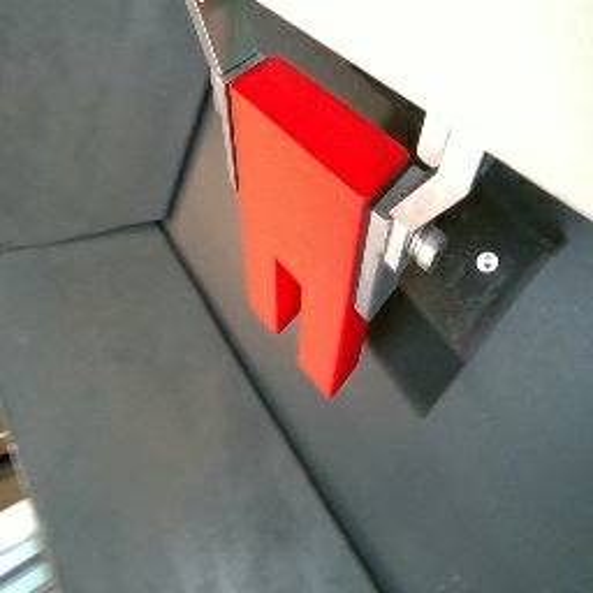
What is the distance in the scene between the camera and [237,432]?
12.86 inches

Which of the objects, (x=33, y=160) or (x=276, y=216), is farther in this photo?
(x=33, y=160)

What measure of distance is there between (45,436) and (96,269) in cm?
13.7

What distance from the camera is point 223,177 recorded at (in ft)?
1.148

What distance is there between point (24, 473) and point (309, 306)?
1.083ft

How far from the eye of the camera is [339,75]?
0.270 metres

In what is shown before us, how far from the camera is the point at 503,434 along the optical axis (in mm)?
226

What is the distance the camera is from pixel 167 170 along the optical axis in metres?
0.379

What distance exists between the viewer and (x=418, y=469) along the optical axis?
10.28 inches

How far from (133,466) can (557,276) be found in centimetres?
34.0

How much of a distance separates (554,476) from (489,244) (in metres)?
0.110

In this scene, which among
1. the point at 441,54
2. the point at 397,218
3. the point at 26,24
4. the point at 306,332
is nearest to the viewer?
the point at 441,54

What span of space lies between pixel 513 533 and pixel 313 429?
15.1cm

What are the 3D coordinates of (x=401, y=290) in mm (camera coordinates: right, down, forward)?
(77, -3, 249)

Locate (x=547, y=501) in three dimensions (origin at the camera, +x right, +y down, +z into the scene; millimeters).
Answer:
(155, 92, 215)

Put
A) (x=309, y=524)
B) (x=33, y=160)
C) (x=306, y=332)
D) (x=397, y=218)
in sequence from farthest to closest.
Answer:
(x=33, y=160) → (x=309, y=524) → (x=306, y=332) → (x=397, y=218)

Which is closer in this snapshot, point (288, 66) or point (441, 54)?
point (441, 54)

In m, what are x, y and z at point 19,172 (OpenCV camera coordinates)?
(-0.288, -0.099, 0.381)

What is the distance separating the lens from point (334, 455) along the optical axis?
0.994 ft

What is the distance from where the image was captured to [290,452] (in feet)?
1.040

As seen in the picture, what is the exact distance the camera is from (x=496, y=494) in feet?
0.759

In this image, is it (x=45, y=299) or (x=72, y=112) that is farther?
(x=45, y=299)

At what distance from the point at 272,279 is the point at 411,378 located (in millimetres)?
110
